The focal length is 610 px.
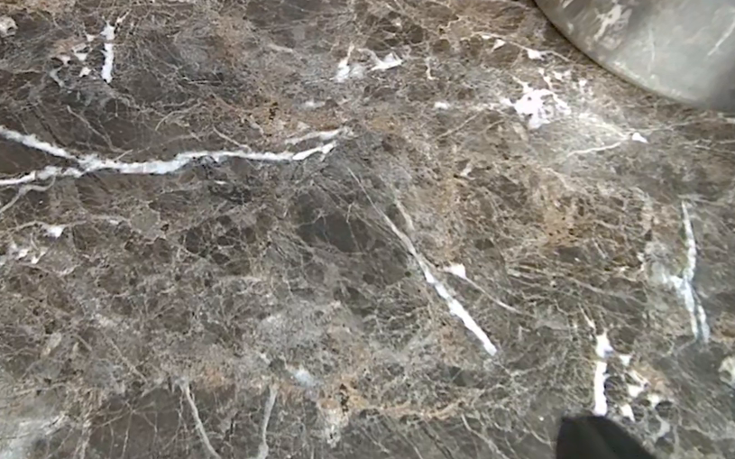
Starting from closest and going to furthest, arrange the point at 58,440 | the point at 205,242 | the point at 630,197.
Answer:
the point at 58,440 < the point at 205,242 < the point at 630,197

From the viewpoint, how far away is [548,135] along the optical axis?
38.1 centimetres

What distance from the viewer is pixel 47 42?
33.8 centimetres

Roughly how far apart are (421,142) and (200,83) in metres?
0.136

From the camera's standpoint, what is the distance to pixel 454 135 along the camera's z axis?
14.59 inches

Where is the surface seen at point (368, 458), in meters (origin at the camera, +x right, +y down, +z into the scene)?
(-0.003, 0.098, 0.316)

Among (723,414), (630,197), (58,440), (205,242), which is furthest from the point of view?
(630,197)

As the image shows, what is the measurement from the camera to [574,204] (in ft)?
1.220

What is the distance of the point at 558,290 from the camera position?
357 millimetres

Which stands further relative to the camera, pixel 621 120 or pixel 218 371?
pixel 621 120

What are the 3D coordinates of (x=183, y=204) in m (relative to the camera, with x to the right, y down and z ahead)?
(-0.102, -0.013, 0.328)

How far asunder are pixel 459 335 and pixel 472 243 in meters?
0.046

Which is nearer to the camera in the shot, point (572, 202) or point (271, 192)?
point (271, 192)

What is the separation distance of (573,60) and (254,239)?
0.228m

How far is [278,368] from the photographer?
317 mm

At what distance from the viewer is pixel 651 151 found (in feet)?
1.276

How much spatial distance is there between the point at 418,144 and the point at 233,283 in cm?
13.2

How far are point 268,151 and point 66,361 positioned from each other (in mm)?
147

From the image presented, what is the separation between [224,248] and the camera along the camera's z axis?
0.327 meters

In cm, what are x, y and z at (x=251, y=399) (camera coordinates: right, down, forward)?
(-5.9, 7.6, 31.1)

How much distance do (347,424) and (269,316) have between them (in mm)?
60

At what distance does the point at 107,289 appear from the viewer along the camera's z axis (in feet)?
1.013

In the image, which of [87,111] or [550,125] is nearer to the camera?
[87,111]
